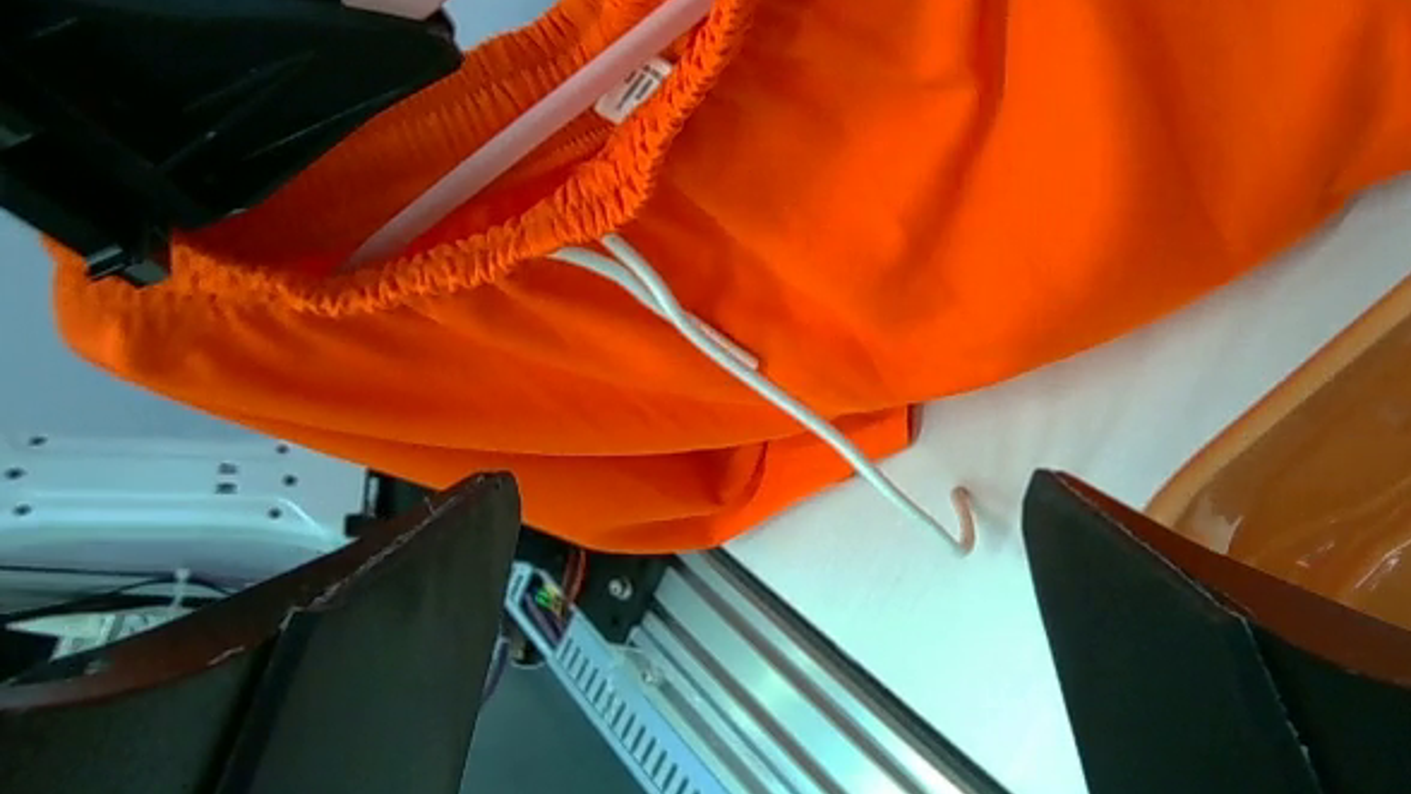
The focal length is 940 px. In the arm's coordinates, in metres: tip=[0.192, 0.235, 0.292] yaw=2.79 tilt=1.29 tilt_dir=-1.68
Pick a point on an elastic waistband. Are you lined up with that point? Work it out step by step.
Elastic waistband: pixel (481, 243)
Spot straight below the gripper: (1255, 608)
Gap right in the picture: about -0.132 m
Gap up in the picture: about 0.099 m
Picture right, in the arm's axes = (cos(yaw), sin(yaw)) = (cos(2.79), sin(2.79)) = (-0.939, 0.344)
Picture up, in the arm's axes = (-sin(yaw), cos(yaw)) = (-0.344, -0.939)
Move = gap right * picture right + gap up * picture up = -0.132 * (-0.939, 0.344) + 0.099 * (-0.344, -0.939) = (0.090, -0.138) m
New position = tip + move = (0.192, 0.235) + (0.090, -0.138) = (0.282, 0.097) m
Distance to move = sqrt(0.090^2 + (-0.138)^2) = 0.165 m
Lined up (within 0.02 m)? 0.165 >= 0.02, so no
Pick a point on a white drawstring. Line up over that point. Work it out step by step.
White drawstring: pixel (721, 351)
Spot straight below the gripper: (1255, 608)
Gap right in the picture: about -0.119 m
Gap up in the picture: about 0.086 m
Picture right, in the arm's axes = (cos(yaw), sin(yaw)) = (cos(2.79), sin(2.79)) = (-0.939, 0.344)
Picture up, in the arm's axes = (-sin(yaw), cos(yaw)) = (-0.344, -0.939)
Move = gap right * picture right + gap up * picture up = -0.119 * (-0.939, 0.344) + 0.086 * (-0.344, -0.939) = (0.082, -0.122) m
New position = tip + move = (0.192, 0.235) + (0.082, -0.122) = (0.274, 0.113) m
Distance to move = sqrt(0.082^2 + (-0.122)^2) = 0.147 m
Lined up already (within 0.02 m)? 0.147 >= 0.02, so no
